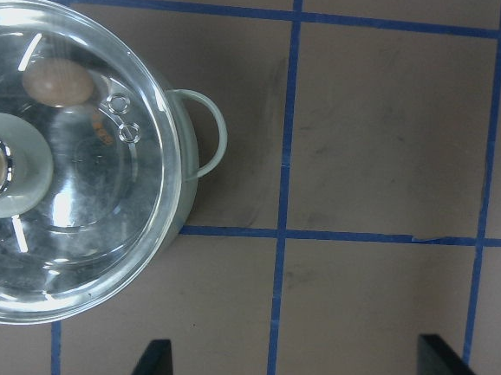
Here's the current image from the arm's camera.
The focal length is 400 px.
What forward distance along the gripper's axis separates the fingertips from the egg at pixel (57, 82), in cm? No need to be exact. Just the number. 20
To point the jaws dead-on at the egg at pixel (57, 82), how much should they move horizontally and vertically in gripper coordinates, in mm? left by 187; up by 139
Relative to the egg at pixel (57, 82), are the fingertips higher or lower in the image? lower
